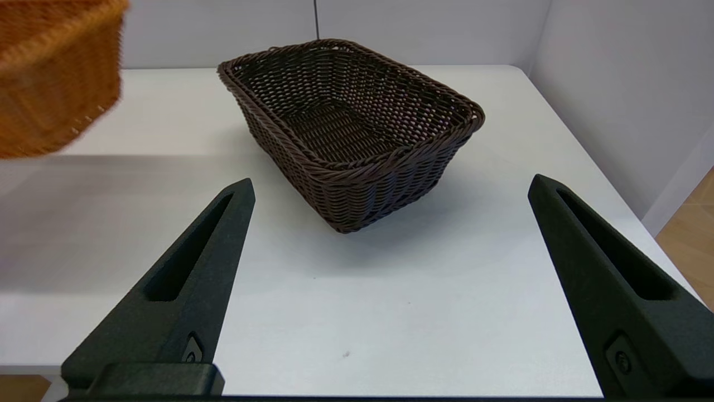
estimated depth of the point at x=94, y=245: 36.8 centimeters
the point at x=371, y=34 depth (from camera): 67.7 centimeters
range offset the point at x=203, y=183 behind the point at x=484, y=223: 6.5 centimeters
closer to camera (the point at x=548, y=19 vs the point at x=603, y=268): the point at x=603, y=268
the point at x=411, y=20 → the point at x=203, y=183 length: 47.6 centimeters
